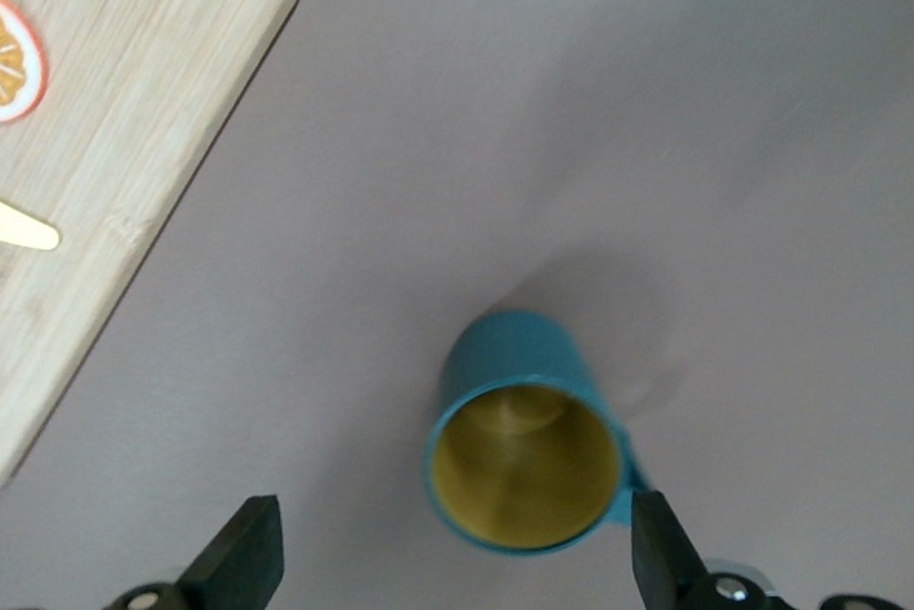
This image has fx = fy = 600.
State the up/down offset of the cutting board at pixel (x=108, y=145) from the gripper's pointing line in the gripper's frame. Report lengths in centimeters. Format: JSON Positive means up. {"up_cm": 11.1}
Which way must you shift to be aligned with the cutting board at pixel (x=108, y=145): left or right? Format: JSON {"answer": "left"}
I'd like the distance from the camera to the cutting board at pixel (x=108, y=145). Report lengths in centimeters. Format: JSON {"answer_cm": 27.2}
